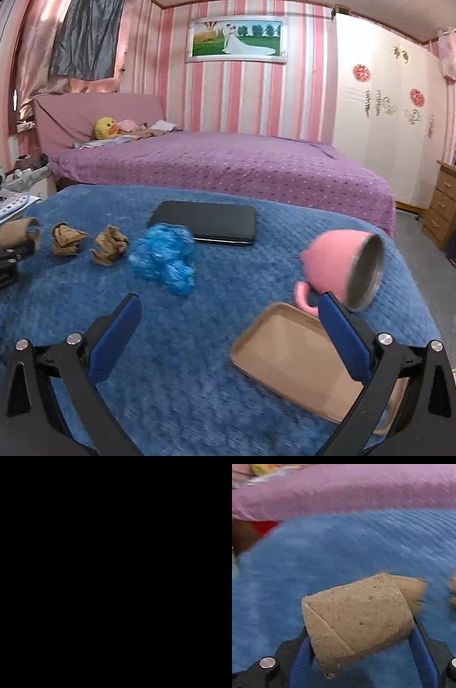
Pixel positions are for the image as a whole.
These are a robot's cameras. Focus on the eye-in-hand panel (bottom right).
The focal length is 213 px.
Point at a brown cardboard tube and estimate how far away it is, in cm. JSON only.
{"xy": [359, 616], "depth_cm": 10.8}
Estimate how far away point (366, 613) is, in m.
0.109
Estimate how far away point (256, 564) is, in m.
0.285
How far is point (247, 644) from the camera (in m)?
0.181
